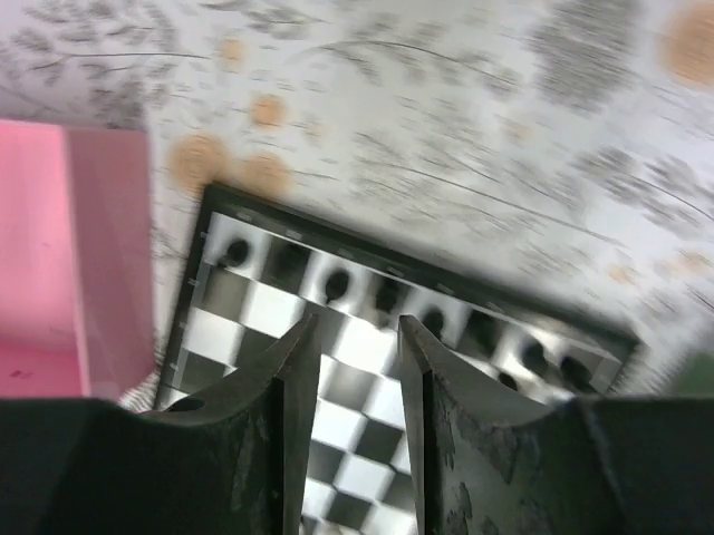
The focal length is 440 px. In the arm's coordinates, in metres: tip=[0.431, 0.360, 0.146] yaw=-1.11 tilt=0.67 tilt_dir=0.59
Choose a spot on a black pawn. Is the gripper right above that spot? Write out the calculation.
Black pawn: at (338, 281)
Going straight down, the gripper lands at: (378, 266)
Offset right in the picture ≈ -0.024 m
Offset up in the picture ≈ -0.009 m
Picture right, in the arm's axes = (cos(yaw), sin(yaw)) = (cos(-1.11), sin(-1.11)) = (0.445, -0.896)
Picture up, in the arm's axes = (-sin(yaw), cos(yaw)) = (0.896, 0.445)
Move = offset right × picture right + offset up × picture up = -0.024 × (0.445, -0.896) + (-0.009) × (0.896, 0.445) = (-0.019, 0.017) m
New position = tip + move = (0.431, 0.360) + (-0.019, 0.017) = (0.412, 0.377) m
Length of the move = √((-0.019)² + 0.017²) = 0.025 m
Lined up (within 0.02 m)? 0.025 ≥ 0.02, so no
